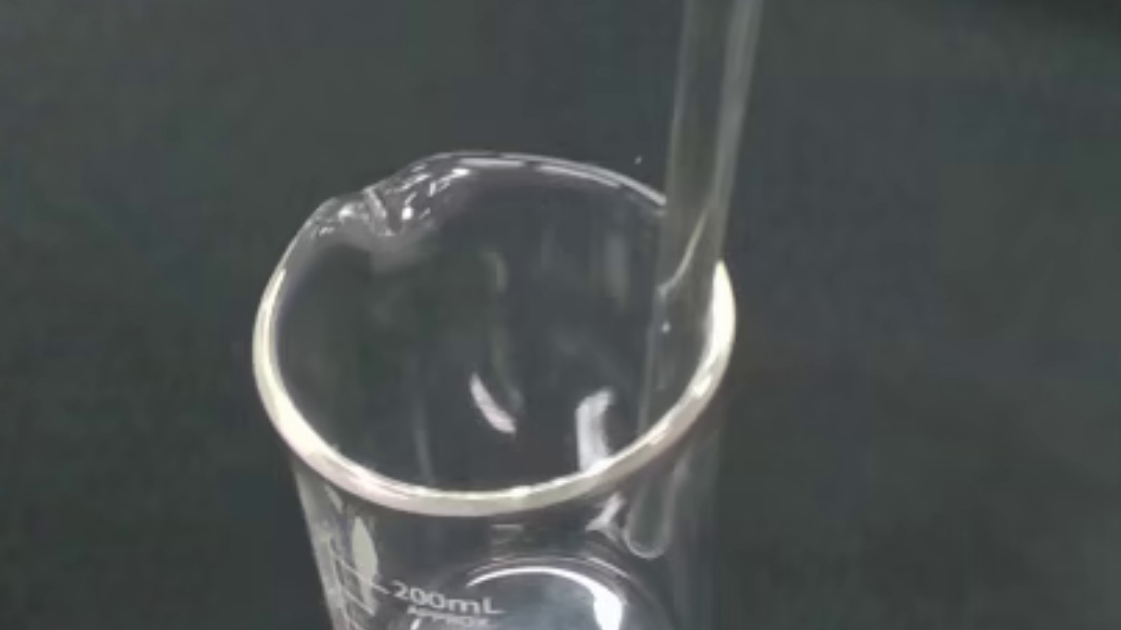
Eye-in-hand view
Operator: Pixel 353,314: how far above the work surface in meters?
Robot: 0.083
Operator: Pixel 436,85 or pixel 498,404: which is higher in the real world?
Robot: pixel 498,404
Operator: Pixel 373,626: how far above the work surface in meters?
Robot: 0.056
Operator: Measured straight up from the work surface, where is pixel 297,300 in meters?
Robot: 0.094
